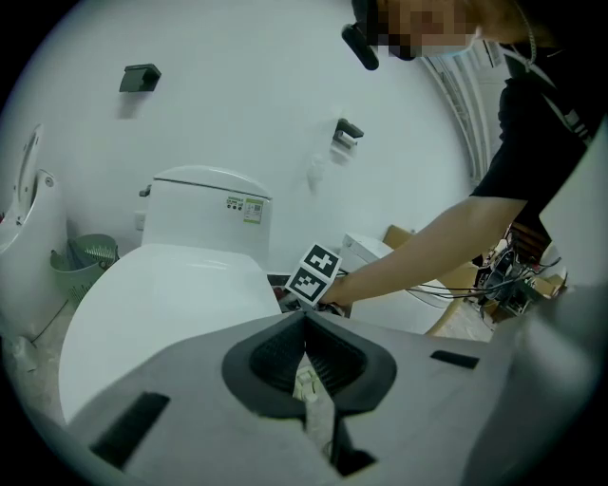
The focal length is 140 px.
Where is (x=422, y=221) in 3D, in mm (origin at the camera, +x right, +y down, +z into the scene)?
(1452, -269, 1465)

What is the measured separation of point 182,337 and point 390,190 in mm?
1403

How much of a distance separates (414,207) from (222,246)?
1.72 metres

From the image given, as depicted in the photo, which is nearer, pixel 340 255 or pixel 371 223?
pixel 340 255

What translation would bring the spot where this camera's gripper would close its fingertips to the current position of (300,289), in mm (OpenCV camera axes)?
(-14, 29, 135)

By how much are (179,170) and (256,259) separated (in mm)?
356

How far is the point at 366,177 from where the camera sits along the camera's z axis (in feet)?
3.03

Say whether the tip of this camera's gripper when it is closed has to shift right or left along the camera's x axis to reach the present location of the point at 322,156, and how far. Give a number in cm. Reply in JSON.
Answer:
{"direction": "right", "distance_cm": 9.7}

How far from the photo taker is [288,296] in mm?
307

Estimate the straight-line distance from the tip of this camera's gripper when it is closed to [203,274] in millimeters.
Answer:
248

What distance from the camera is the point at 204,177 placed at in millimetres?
339

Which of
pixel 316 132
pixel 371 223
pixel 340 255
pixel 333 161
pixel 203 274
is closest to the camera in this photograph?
pixel 203 274

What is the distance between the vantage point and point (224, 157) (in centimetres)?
57.1

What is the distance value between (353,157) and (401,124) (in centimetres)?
61.0

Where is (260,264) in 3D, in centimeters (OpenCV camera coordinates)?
(-14.1, 6.8, 45.2)

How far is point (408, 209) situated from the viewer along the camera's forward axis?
1.25 metres

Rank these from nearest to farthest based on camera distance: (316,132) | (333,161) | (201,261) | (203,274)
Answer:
(203,274), (201,261), (316,132), (333,161)

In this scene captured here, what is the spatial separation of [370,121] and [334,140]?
1.121 ft

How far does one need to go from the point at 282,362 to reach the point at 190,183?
0.46 m

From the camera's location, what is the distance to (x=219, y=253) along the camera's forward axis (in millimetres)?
324

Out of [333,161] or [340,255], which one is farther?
[340,255]

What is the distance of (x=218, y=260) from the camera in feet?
0.98

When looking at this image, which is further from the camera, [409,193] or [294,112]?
[409,193]

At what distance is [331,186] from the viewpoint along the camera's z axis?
854mm

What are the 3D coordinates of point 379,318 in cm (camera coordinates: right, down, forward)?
(37.9, 37.9, 62.6)

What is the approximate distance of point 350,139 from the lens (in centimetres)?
66.7

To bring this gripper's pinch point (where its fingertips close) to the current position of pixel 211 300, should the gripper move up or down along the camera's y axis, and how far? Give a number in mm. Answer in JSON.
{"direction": "down", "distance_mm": 42}
